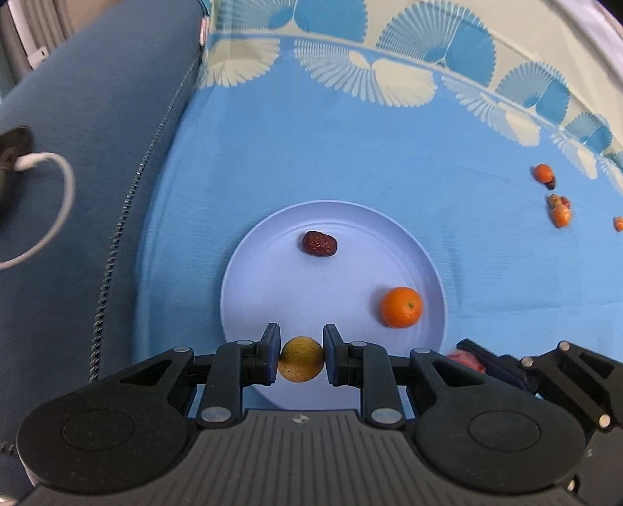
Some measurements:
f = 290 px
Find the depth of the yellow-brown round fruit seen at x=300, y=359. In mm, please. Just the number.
124
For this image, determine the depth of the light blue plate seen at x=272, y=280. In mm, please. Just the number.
254
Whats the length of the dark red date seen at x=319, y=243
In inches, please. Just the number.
1.4
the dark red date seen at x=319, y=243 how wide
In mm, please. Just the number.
23
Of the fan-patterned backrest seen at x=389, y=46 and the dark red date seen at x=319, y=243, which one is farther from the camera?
fan-patterned backrest
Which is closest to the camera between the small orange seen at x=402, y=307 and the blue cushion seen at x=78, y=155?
blue cushion
